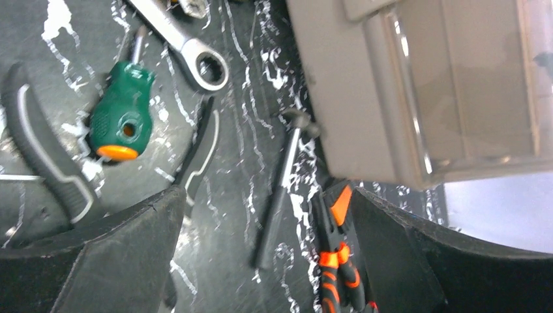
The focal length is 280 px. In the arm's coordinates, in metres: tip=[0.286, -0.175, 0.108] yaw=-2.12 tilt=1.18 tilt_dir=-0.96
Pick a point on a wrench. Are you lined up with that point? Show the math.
Wrench: at (204, 60)
Where the gripper would land if lowered vertically: (181, 194)
Offset right in the picture ≈ 0.012 m
Offset up in the picture ≈ 0.111 m
Picture right, in the arm's axes = (cos(yaw), sin(yaw)) = (cos(-2.12), sin(-2.12)) = (-0.522, -0.853)
Picture up, in the arm's axes = (-sin(yaw), cos(yaw)) = (0.853, -0.522)
Move = offset right × picture right + offset up × picture up = 0.012 × (-0.522, -0.853) + 0.111 × (0.853, -0.522) = (0.088, -0.068) m
Target = tip + move = (0.286, -0.175) + (0.088, -0.068) = (0.374, -0.243) m
Distance to move = √(0.088² + (-0.068)²) = 0.111 m
Lined up (within 0.02 m)? 0.111 ≥ 0.02, so no
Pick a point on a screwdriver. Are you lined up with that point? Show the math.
Screwdriver: at (121, 123)
Where the gripper would land if lowered vertically: (181, 194)
Offset right in the picture ≈ -0.056 m
Offset up in the picture ≈ 0.040 m
Picture right, in the arm's axes = (cos(yaw), sin(yaw)) = (cos(-2.12), sin(-2.12)) = (-0.522, -0.853)
Picture up, in the arm's axes = (-sin(yaw), cos(yaw)) = (0.853, -0.522)
Move = offset right × picture right + offset up × picture up = -0.056 × (-0.522, -0.853) + 0.040 × (0.853, -0.522) = (0.063, 0.027) m
Target = tip + move = (0.286, -0.175) + (0.063, 0.027) = (0.349, -0.148) m
Distance to move = √(0.063² + 0.027²) = 0.069 m
Lined up (within 0.02 m)? 0.069 ≥ 0.02, so no
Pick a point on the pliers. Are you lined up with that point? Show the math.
Pliers: at (334, 262)
Where the gripper would land if lowered vertically: (181, 194)
Offset right in the picture ≈ 0.181 m
Offset up in the picture ≈ -0.076 m
Picture right, in the arm's axes = (cos(yaw), sin(yaw)) = (cos(-2.12), sin(-2.12)) = (-0.522, -0.853)
Picture up, in the arm's axes = (-sin(yaw), cos(yaw)) = (0.853, -0.522)
Move = offset right × picture right + offset up × picture up = 0.181 × (-0.522, -0.853) + (-0.076) × (0.853, -0.522) = (-0.159, -0.115) m
Target = tip + move = (0.286, -0.175) + (-0.159, -0.115) = (0.127, -0.290) m
Distance to move = √((-0.159)² + (-0.115)²) = 0.196 m
Lined up (within 0.02 m)? 0.196 ≥ 0.02, so no
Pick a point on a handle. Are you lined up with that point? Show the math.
Handle: at (45, 154)
Where the gripper would land if lowered vertically: (181, 194)
Offset right in the picture ≈ -0.087 m
Offset up in the picture ≈ 0.021 m
Picture right, in the arm's axes = (cos(yaw), sin(yaw)) = (cos(-2.12), sin(-2.12)) = (-0.522, -0.853)
Picture up, in the arm's axes = (-sin(yaw), cos(yaw)) = (0.853, -0.522)
Move = offset right × picture right + offset up × picture up = -0.087 × (-0.522, -0.853) + 0.021 × (0.853, -0.522) = (0.063, 0.063) m
Target = tip + move = (0.286, -0.175) + (0.063, 0.063) = (0.349, -0.112) m
Distance to move = √(0.063² + 0.063²) = 0.089 m
Lined up (within 0.02 m)? 0.089 ≥ 0.02, so no
